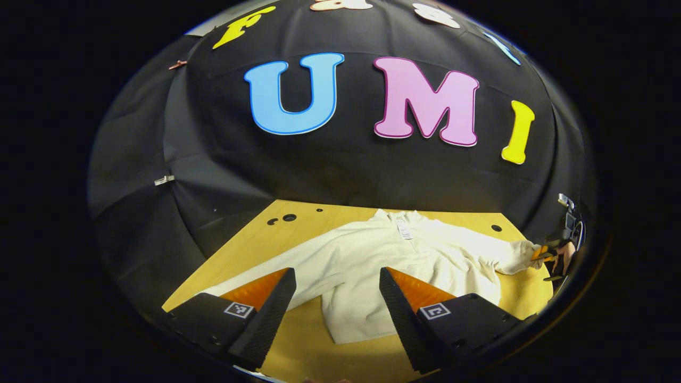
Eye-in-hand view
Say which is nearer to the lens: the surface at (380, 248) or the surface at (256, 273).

surface at (256, 273)

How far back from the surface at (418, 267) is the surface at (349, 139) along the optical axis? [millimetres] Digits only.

137

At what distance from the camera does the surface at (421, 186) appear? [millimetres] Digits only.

553

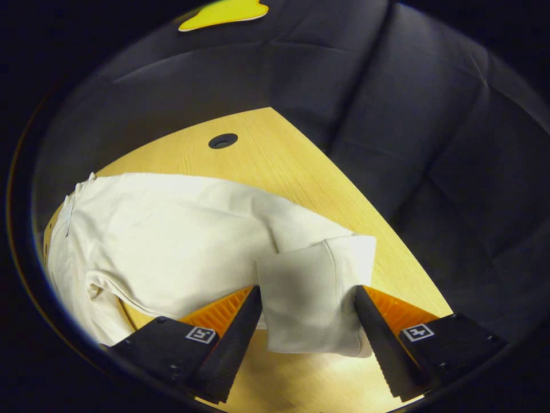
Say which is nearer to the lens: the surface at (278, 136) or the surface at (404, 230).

surface at (278, 136)

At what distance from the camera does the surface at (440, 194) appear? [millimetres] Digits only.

339

